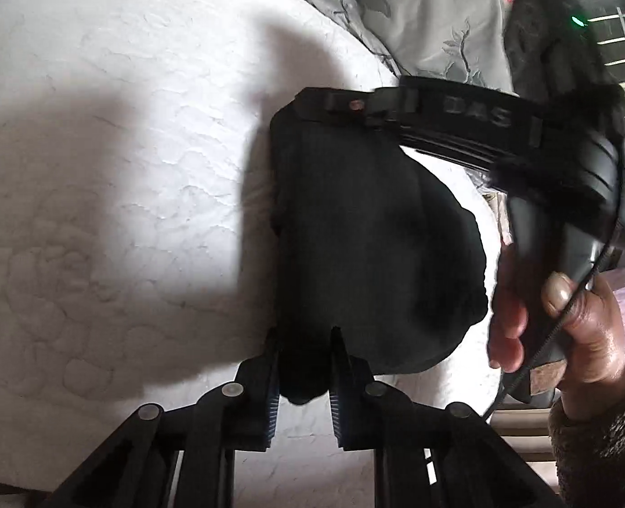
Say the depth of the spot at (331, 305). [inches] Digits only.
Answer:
5.1
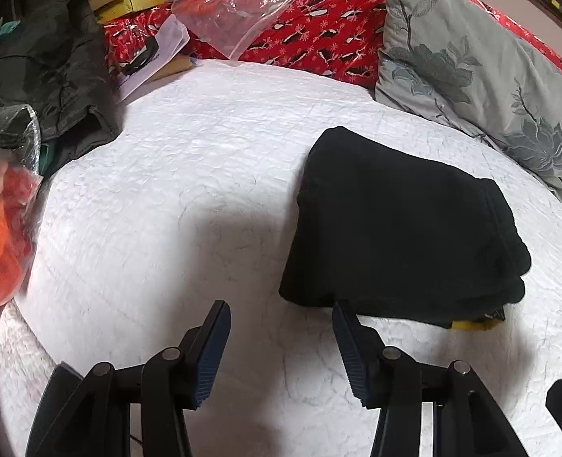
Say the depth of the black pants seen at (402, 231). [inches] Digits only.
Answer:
5.8
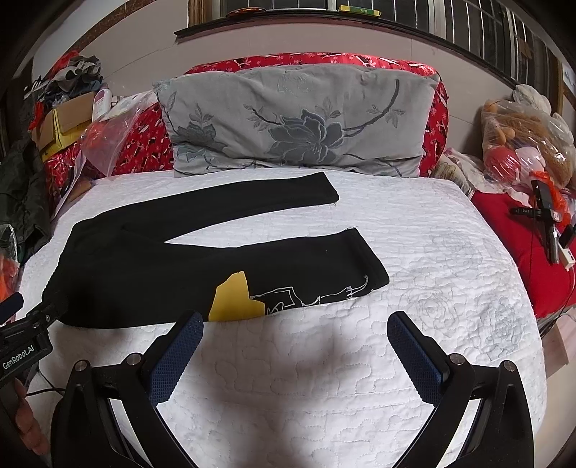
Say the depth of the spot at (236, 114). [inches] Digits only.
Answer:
15.5
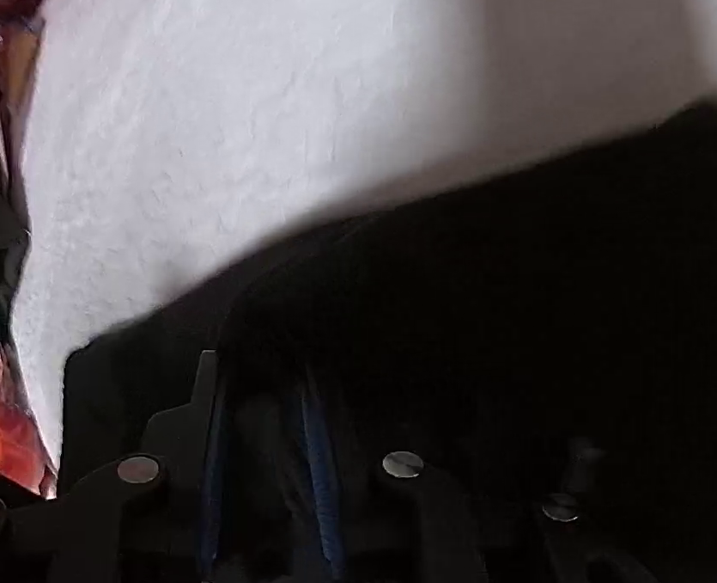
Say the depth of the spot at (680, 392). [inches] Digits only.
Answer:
3.8
